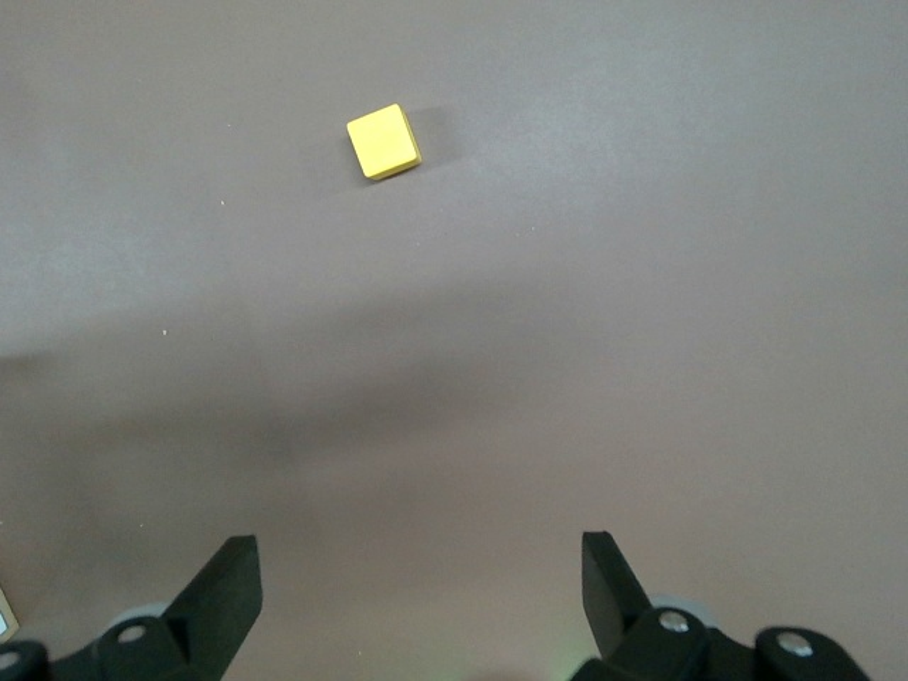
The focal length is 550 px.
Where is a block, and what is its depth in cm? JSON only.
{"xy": [383, 138], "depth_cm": 48.3}
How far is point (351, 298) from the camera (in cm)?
56.2
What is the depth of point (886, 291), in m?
0.53
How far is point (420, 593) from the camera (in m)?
0.64
